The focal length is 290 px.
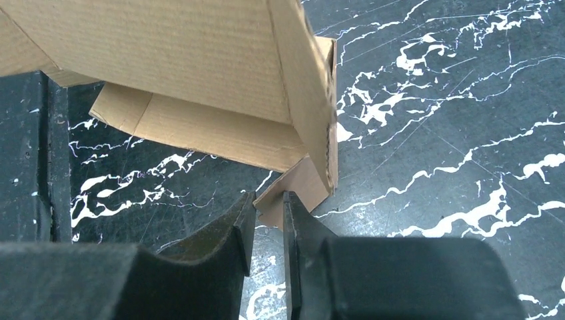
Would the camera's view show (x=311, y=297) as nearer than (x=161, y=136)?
Yes

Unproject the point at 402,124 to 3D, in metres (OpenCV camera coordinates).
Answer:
(0.092, -0.030, 0.221)

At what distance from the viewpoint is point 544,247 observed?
18.0cm

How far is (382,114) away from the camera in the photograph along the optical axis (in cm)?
22.7

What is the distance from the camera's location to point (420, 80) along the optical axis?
0.755ft

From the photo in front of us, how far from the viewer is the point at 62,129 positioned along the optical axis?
0.950ft

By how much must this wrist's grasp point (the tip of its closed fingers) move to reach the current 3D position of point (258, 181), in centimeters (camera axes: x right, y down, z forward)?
(-1.1, -0.3, 7.9)

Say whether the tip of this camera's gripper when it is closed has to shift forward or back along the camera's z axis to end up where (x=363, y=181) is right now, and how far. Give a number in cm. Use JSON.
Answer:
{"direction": "forward", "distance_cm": 6.4}

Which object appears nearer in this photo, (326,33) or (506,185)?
(506,185)

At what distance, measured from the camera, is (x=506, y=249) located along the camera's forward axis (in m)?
0.18

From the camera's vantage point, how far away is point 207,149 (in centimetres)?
24.4

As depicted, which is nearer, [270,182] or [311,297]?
[311,297]

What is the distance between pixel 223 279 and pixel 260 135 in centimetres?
17.0

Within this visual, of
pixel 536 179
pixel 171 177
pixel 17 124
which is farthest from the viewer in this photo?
pixel 17 124

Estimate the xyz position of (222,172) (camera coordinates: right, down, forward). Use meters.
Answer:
(-0.049, 0.008, 0.237)

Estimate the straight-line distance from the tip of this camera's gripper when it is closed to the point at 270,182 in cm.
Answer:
7.8

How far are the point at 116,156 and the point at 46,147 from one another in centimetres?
9.0

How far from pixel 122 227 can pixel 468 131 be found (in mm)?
282

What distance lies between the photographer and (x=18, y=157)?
288mm

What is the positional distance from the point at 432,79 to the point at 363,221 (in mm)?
127

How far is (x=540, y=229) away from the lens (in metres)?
0.18

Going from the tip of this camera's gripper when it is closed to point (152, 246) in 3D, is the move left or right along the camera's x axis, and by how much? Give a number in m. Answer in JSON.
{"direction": "left", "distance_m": 0.096}

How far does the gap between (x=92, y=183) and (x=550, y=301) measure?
34.8 cm

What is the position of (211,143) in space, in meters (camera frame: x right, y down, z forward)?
(-0.060, -0.016, 0.245)

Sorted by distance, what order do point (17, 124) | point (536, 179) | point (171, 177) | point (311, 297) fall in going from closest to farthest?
point (311, 297) → point (536, 179) → point (171, 177) → point (17, 124)

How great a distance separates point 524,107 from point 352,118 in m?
0.12

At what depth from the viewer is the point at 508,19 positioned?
9.15 inches
